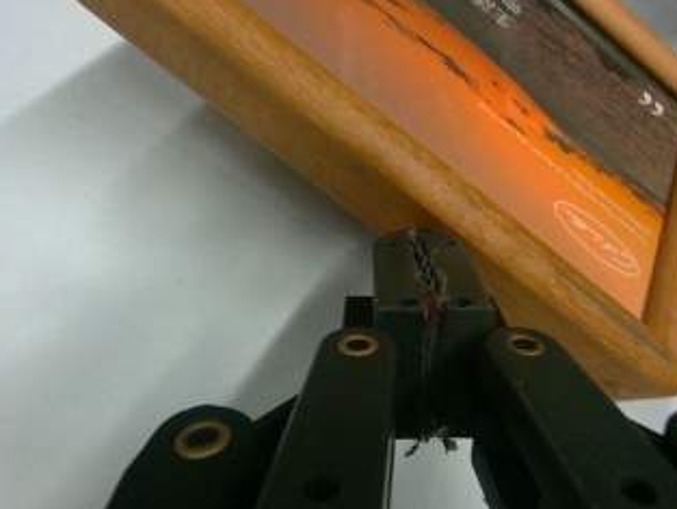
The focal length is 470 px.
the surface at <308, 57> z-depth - 97 millimetres.
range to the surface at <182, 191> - 136 millimetres.
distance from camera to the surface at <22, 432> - 103 millimetres.
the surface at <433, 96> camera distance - 108 millimetres.
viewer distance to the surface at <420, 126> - 95 millimetres.
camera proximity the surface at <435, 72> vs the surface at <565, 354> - The surface at <565, 354>.
